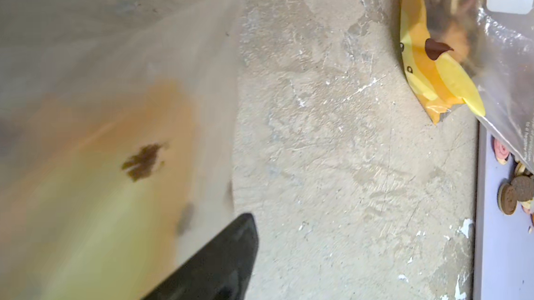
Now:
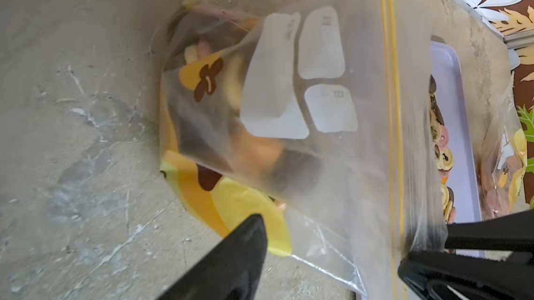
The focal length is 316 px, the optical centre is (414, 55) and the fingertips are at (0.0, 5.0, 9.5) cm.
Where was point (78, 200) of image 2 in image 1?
[353, 47]
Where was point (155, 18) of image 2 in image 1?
out of view
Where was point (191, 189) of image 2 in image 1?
[421, 57]
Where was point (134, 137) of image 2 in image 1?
[378, 21]
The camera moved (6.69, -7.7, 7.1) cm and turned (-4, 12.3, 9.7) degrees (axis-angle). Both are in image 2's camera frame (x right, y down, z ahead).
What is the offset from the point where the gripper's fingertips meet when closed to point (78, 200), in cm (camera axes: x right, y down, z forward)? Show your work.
In image 1: (353, 47)
Lens distortion: small
Corrected for the turn = (353, 47) rotated by (4, -12.3, -9.7) degrees = (276, 41)
Shift in x = 276 - 78 = 198 px
Pixels from centre = 276 - 414 = -138 px
Depth = (focal length · move right - pixels from centre · move ahead) / shift = (316 · 6.69 - (-138) · 7.1) / 198 = (2114.04 - (-979.8)) / 198 = 3093.84 / 198 = 15.6 cm
Right of the camera ≈ -16.7 cm
Down from the camera ≈ 6.8 cm
From the fingertips = (right, down, depth) - fingertips = (-16.7, 6.8, 15.6) - (0.0, 5.0, 9.5) = (-16.7, 1.8, 6.1) cm
Between the fingers? no
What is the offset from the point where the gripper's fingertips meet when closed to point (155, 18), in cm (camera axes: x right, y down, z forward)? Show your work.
In image 1: out of view, so can't triangulate
Depth by eye ≈ 19.5 cm
Right of the camera ≈ -16.0 cm
Down from the camera ≈ -2.1 cm
From the fingertips = (right, down, depth) - fingertips = (-16.0, -2.1, 19.5) - (0.0, 5.0, 9.5) = (-16.0, -7.1, 10.0) cm
Between the fingers? no
